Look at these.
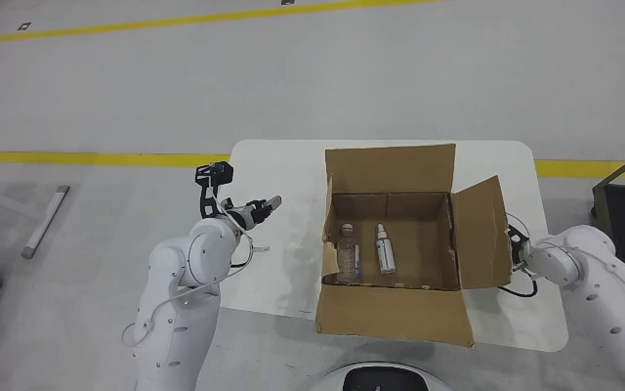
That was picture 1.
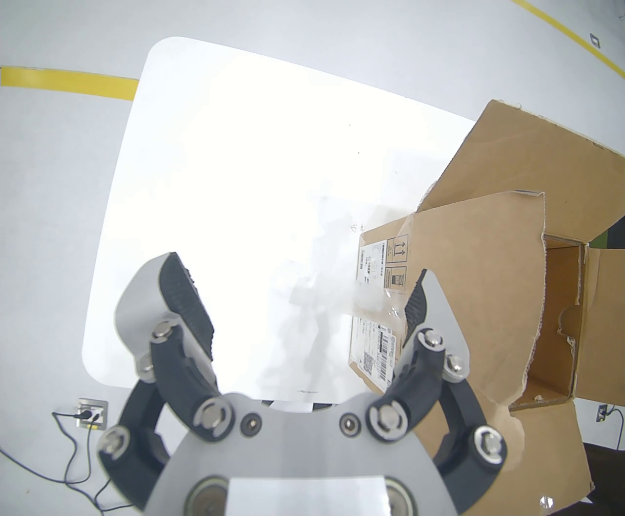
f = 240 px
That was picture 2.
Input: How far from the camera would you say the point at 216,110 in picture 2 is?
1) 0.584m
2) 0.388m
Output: 2) 0.388m
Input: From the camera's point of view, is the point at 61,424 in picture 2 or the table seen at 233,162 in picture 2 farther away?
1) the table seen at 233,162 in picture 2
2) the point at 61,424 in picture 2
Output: 2) the point at 61,424 in picture 2
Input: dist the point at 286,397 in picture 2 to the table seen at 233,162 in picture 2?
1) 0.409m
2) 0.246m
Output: 1) 0.409m
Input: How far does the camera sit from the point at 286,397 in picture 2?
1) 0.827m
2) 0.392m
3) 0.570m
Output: 2) 0.392m
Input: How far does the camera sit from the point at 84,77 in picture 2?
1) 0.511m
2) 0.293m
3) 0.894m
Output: 3) 0.894m
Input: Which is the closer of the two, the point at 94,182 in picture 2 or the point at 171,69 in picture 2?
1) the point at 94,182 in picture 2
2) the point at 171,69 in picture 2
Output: 2) the point at 171,69 in picture 2
